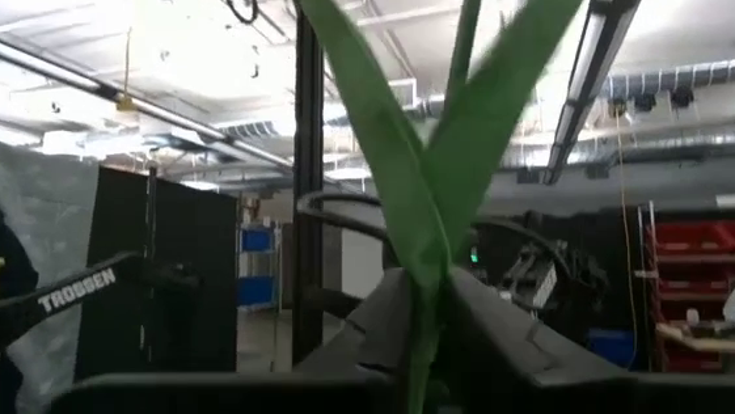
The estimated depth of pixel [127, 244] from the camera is 2.21 meters.
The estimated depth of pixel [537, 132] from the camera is 4.07 meters.
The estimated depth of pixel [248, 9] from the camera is 2.87 meters.
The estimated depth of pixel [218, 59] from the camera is 3.50 meters.
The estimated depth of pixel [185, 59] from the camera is 3.50 meters.
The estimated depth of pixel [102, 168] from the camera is 2.11 meters.
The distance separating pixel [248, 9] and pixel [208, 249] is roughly 1.61 meters.
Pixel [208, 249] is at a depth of 2.79 meters.
